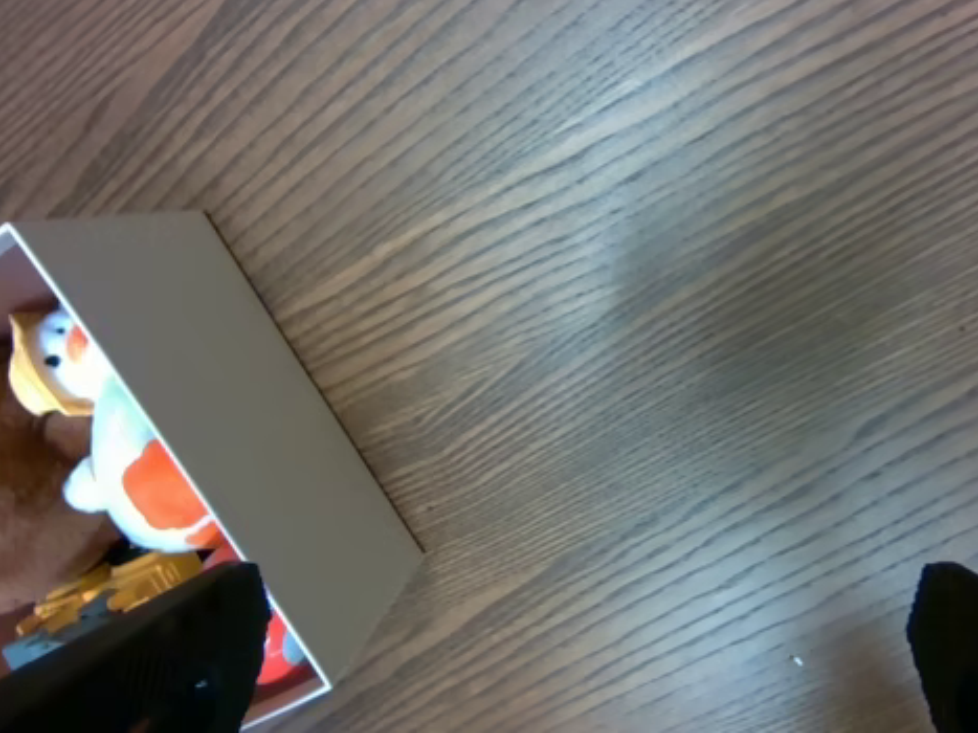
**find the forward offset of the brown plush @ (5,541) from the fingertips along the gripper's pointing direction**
Around 6 inches forward.

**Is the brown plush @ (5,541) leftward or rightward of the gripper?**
Easy: left.

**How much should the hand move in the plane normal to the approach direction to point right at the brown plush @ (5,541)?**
It's 9 inches left and 5 inches down.

